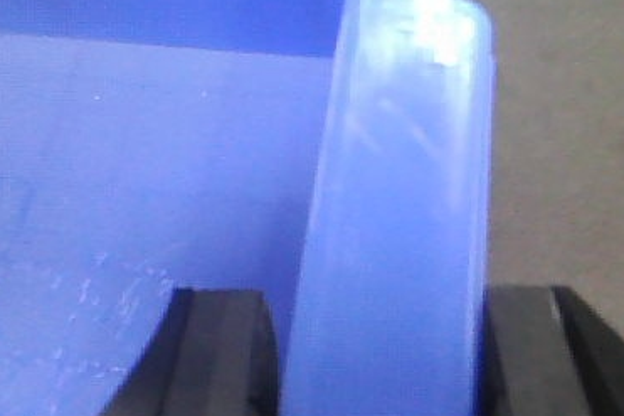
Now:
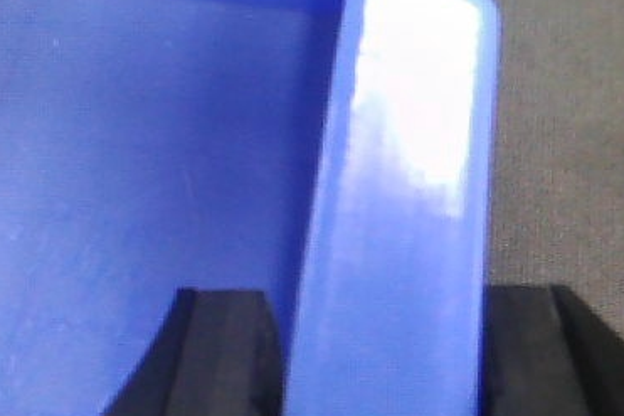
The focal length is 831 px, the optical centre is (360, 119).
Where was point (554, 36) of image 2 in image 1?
[527, 114]
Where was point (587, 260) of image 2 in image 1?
[547, 241]
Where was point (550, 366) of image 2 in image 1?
on the gripper
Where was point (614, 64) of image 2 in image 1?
[565, 130]
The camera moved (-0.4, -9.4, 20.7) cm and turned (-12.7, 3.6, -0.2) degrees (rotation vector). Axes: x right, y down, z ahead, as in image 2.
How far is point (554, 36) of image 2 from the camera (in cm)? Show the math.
Match in image 1: (527, 114)
Lens distortion: small
With the camera's turn undone = (527, 114) rotated by (12.7, -3.6, 0.2) degrees = (477, -72)
Parallax in y = -72 - 36 = -108 px
Pixels from centre = -72 - 119 = -191 px
Depth = (focal length · move down - pixels from centre · move ahead) / parallax = (831 · (-9.4) - (-191) · 20.7) / (-108) = (-7811.4 - (-3953.7)) / (-108) = -3857.7 / (-108) = 35.7 cm
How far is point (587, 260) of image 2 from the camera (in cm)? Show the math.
Match in image 1: (547, 241)
Lens distortion: small
With the camera's turn undone = (547, 241) rotated by (12.7, -3.6, 0.2) degrees = (491, 56)
Parallax in y = 56 - 260 = -204 px
Pixels from centre = 56 - 119 = -63 px
Depth = (focal length · move down - pixels from centre · move ahead) / parallax = (831 · (-9.4) - (-63) · 20.7) / (-204) = (-7811.4 - (-1304.1)) / (-204) = -6507.3 / (-204) = 31.9 cm
